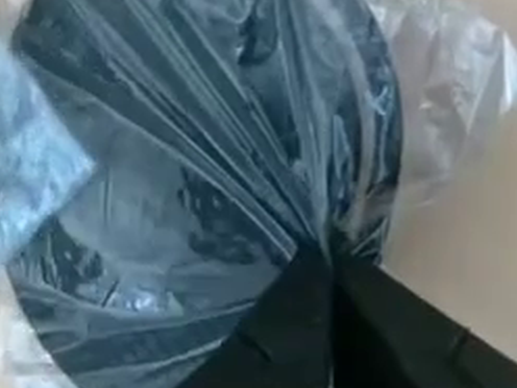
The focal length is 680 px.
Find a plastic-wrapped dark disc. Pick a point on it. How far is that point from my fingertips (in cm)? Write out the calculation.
Where the fingertips would meet: at (323, 275), depth ≈ 10.9 cm
Plastic-wrapped dark disc: at (201, 44), depth ≈ 11.6 cm
Forward = object depth - fingertip depth = 11.6 - 10.9 = 0.7 cm
Right of the fingertips ≈ -2.0 cm
Down from the fingertips ≈ -3.8 cm
Straight-line distance = √(forward² + right² + down²) = √(0.7² + (-2.0)² + (-3.8)²) = 4.4 cm
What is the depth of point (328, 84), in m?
0.113
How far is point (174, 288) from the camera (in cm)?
12.2
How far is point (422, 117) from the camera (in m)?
0.117
